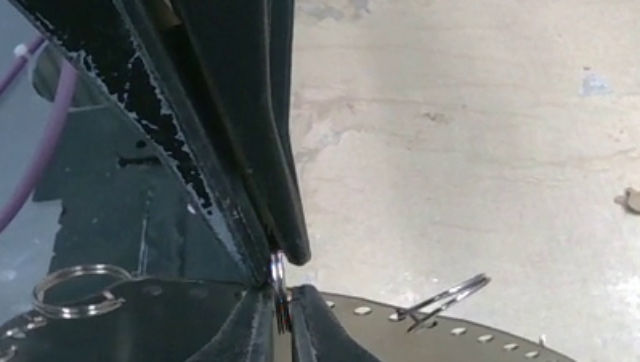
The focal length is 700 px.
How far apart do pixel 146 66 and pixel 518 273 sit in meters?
0.25

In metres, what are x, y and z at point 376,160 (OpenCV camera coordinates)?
(0.029, -0.011, 0.370)

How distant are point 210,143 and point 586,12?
0.36 m

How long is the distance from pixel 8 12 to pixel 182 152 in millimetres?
432

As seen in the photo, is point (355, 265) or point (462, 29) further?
point (462, 29)

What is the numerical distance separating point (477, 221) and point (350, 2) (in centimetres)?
18.6

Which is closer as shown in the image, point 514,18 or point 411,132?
point 411,132

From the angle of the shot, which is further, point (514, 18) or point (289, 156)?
point (514, 18)

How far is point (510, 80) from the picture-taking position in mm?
392

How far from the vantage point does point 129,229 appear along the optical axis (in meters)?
0.36

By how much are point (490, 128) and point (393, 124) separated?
51mm

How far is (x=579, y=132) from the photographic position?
1.197 ft

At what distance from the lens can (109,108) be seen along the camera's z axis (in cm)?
41.0

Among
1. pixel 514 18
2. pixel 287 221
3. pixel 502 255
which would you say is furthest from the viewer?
pixel 514 18

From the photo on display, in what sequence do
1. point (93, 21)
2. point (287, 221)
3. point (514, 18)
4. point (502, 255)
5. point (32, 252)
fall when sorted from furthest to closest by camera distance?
point (514, 18) > point (32, 252) > point (502, 255) > point (287, 221) > point (93, 21)

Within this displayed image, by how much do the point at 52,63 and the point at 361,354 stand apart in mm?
401

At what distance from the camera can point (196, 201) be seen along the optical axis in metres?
0.13

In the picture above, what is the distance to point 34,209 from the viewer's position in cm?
37.2

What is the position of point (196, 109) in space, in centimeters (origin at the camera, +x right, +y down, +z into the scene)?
(-2.1, -1.2, 11.8)

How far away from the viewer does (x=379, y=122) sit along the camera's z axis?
0.39 metres

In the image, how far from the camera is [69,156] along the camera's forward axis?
0.39 m

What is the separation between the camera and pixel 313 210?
356 millimetres

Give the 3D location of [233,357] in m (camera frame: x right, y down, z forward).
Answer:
(-0.012, 0.024, 0.097)
